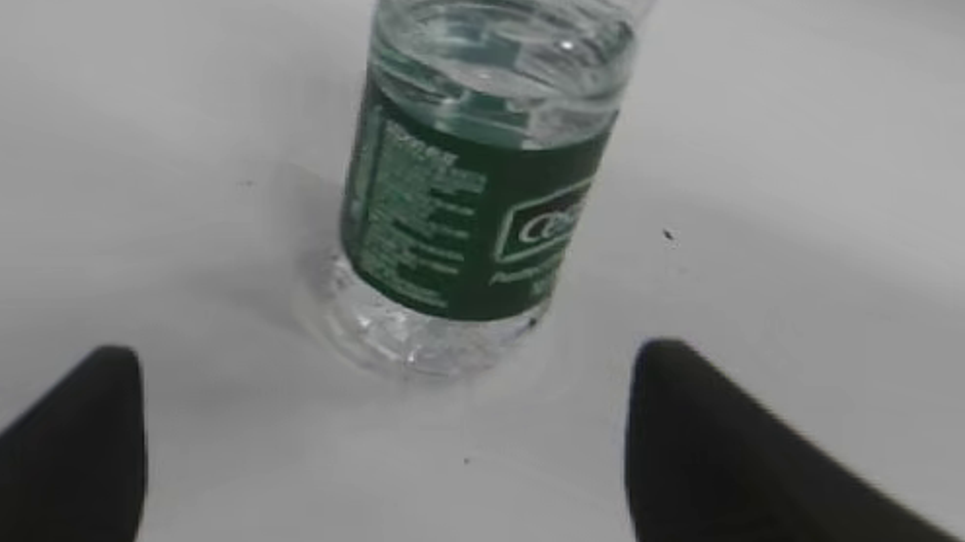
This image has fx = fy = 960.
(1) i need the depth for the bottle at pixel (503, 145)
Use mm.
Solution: About 199 millimetres from the camera.
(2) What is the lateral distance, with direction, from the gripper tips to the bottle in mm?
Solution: Looks like 25 millimetres right.
